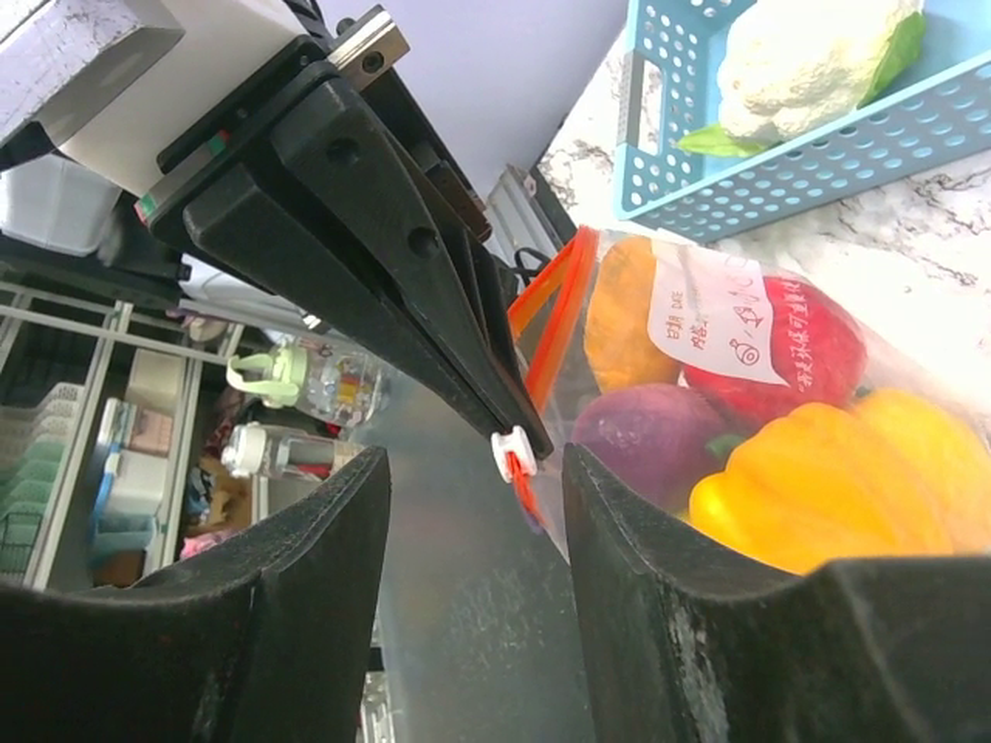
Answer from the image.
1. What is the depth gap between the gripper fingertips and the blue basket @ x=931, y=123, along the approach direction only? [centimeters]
20.3 cm
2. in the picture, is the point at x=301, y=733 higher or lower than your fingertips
lower
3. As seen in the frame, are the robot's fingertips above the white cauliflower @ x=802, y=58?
no
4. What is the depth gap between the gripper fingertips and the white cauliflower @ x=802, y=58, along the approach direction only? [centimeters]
27.0 cm
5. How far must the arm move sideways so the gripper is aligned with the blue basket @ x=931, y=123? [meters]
0.221 m to the right
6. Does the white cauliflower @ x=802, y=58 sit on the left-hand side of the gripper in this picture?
no
